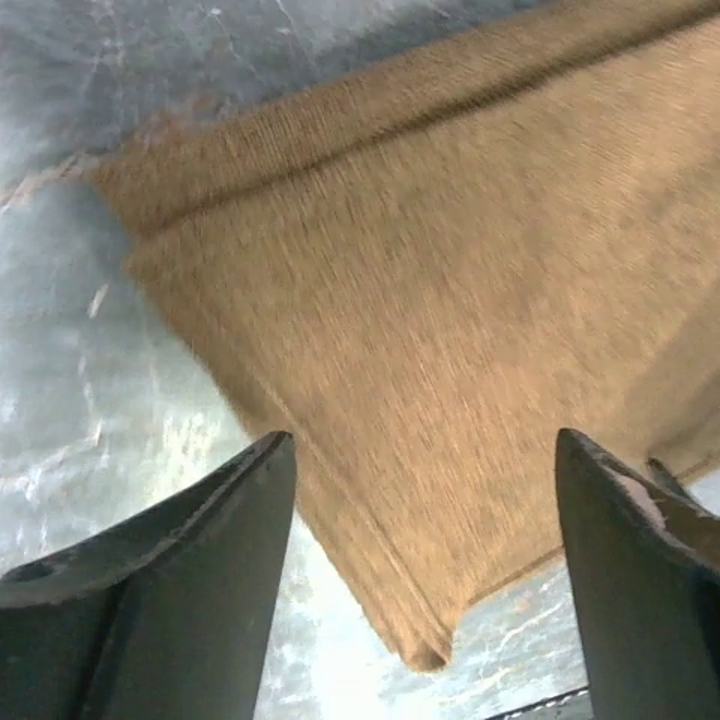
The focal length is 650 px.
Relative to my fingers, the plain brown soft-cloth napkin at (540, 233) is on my right.
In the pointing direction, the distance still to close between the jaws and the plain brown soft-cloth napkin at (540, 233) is 0.054 m.
